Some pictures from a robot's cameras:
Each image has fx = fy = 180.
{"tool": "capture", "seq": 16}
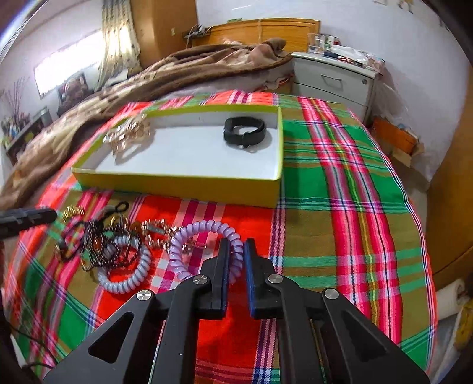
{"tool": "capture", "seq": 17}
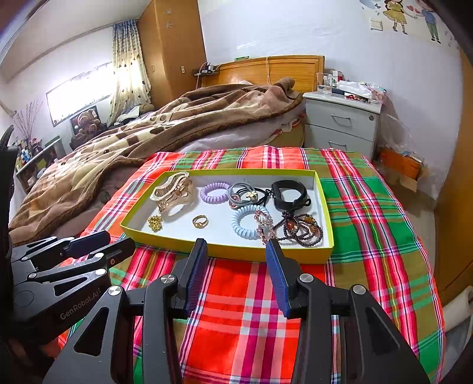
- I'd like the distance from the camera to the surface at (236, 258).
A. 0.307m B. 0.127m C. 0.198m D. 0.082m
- C.
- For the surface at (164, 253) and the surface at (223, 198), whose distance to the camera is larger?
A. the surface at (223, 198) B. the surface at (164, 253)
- A.
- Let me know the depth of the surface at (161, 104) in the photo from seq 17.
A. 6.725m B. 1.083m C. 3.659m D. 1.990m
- D.
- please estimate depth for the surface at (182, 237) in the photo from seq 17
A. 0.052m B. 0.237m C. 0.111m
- B.
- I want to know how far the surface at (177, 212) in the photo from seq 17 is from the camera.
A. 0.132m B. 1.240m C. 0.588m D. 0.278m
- D.
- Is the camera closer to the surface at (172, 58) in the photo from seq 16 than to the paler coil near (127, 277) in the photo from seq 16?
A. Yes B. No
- B.
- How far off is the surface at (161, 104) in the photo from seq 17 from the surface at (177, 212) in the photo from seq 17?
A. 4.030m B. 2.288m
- B.
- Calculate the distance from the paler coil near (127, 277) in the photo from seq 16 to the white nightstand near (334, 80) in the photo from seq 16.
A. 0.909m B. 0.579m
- A.
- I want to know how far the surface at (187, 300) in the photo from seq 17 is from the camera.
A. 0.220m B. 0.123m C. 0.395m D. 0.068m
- D.
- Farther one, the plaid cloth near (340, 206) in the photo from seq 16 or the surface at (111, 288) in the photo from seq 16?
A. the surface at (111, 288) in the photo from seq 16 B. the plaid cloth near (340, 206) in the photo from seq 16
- B.
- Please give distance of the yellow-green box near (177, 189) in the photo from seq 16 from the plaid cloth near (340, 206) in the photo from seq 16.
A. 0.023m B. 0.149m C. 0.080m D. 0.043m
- B.
